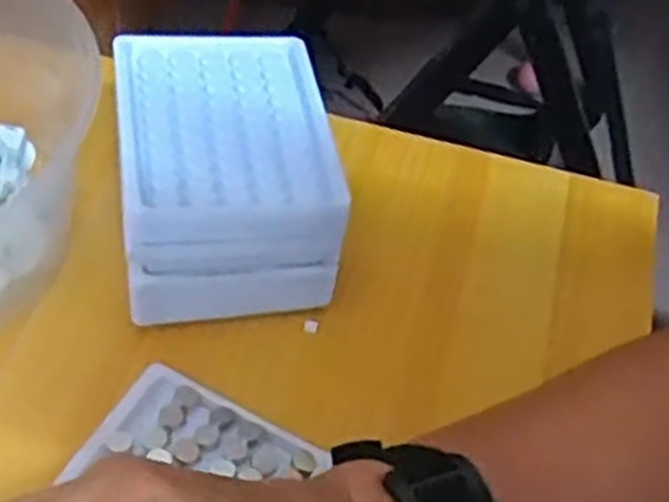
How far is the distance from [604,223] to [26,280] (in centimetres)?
31.0

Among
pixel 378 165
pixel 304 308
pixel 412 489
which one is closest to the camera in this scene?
pixel 412 489

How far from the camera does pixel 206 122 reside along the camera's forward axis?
1.462 ft

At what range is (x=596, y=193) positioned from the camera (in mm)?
537

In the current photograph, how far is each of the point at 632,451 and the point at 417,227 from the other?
0.20 m

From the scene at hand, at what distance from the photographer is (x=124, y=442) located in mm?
401

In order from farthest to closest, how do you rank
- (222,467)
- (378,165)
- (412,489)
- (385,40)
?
1. (385,40)
2. (378,165)
3. (222,467)
4. (412,489)

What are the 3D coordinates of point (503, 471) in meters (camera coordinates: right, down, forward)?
(0.065, 0.084, 0.355)

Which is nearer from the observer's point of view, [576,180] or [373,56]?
[576,180]

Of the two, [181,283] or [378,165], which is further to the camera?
[378,165]

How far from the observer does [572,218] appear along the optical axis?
20.76 inches

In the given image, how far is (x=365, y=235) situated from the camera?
1.661ft

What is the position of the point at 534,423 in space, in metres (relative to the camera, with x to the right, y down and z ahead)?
(0.078, 0.067, 0.366)

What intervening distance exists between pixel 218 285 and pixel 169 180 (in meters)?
0.06

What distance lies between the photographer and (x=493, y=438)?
365 mm

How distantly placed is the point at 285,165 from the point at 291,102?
0.04 metres

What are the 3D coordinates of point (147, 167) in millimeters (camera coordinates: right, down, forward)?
(-83, -37, 414)

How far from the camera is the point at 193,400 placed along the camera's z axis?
41.9 cm

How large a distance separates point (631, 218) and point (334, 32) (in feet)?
3.23

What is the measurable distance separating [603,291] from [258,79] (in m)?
0.21

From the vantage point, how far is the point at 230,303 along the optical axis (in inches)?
17.52

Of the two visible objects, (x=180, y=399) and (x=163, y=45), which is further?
(x=163, y=45)

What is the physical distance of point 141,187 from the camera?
407 mm
